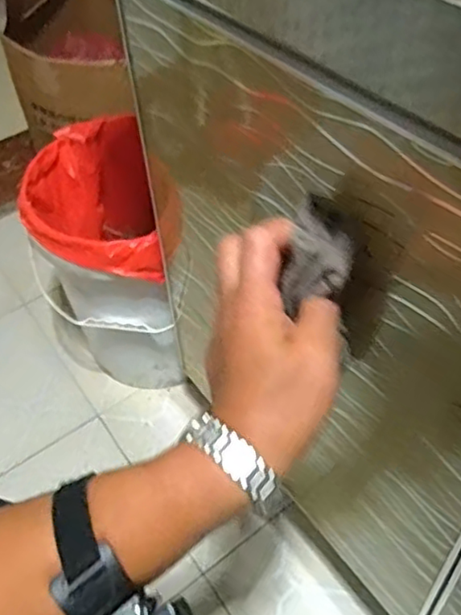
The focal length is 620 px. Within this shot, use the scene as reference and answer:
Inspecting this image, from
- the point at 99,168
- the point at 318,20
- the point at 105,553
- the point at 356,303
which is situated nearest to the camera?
the point at 105,553

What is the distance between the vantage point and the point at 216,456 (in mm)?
366

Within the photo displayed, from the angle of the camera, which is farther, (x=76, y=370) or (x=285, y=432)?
(x=76, y=370)

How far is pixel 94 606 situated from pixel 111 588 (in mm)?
11

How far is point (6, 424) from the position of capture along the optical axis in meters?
1.016

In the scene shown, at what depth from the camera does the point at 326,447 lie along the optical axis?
0.921m

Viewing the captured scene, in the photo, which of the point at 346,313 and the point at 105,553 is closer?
the point at 105,553

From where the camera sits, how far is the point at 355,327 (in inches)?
18.16

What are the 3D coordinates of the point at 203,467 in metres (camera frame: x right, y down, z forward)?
(-0.015, 0.089, 0.363)

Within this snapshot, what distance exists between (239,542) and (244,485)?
0.547m

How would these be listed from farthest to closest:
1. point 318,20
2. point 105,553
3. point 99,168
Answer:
point 99,168
point 318,20
point 105,553

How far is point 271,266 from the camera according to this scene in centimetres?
38.2

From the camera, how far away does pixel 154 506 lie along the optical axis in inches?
13.92

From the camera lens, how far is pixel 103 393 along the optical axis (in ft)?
3.380

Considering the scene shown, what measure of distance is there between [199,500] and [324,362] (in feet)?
0.346

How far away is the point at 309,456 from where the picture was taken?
0.919 meters

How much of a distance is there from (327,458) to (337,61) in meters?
0.585

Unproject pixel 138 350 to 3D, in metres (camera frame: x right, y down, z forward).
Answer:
(-0.143, 0.065, 0.979)

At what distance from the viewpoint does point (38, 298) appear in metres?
1.133

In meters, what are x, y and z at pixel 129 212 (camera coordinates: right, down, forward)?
(-0.165, -0.155, 1.008)

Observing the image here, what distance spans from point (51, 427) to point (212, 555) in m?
0.332

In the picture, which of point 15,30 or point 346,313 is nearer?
point 346,313

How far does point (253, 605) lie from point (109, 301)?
0.435 metres
